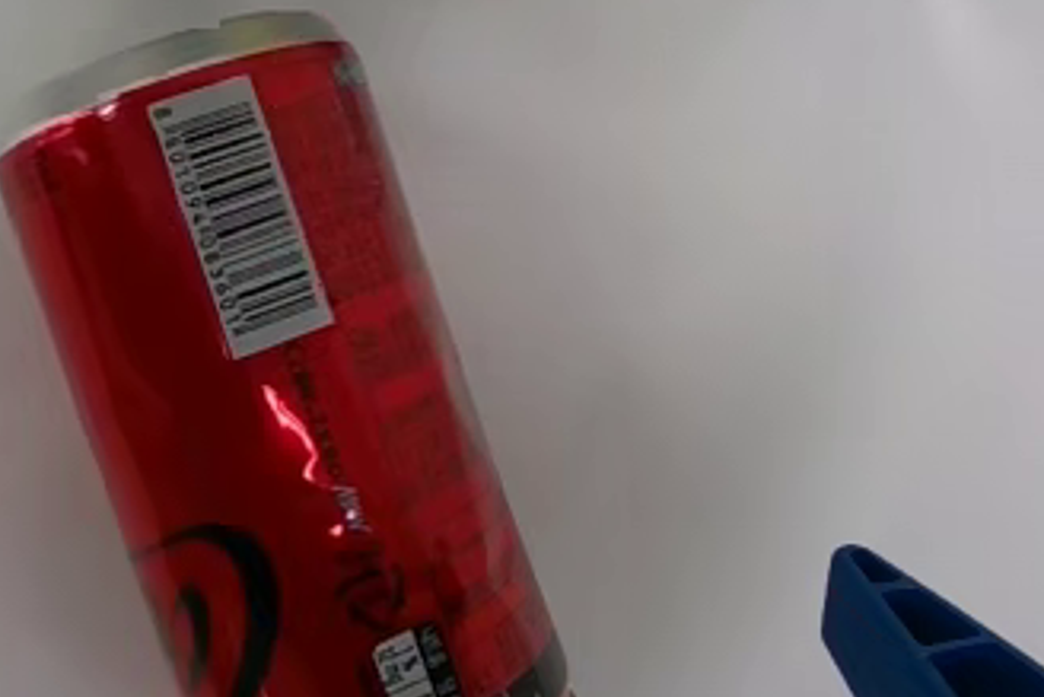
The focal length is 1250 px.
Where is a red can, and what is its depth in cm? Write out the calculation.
Position in the image: (284, 440)
Edge pixels: (116, 512), (464, 388)
Size in pixels = √((464 - 116)² + (512 - 388)²) = 369 px
True size ≈ 4.8 cm
Depth = focal length · true size / size in pixels = 1250 · 4.8 / 369 = 16.3 cm
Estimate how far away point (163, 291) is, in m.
0.150
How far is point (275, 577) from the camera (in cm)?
15.1
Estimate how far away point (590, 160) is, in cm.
21.9
